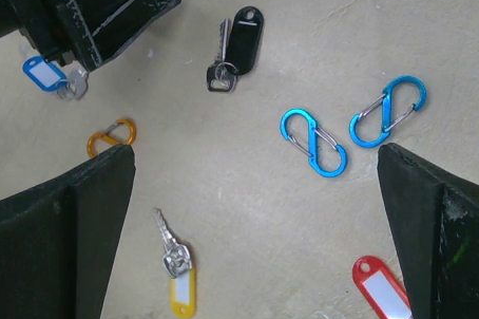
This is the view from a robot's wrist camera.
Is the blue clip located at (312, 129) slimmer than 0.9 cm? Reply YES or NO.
NO

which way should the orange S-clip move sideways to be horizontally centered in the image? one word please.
Right

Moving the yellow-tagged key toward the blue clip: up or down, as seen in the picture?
Up

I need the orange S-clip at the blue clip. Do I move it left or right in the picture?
Right

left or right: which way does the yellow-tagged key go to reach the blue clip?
Right

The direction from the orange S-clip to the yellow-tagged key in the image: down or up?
Down

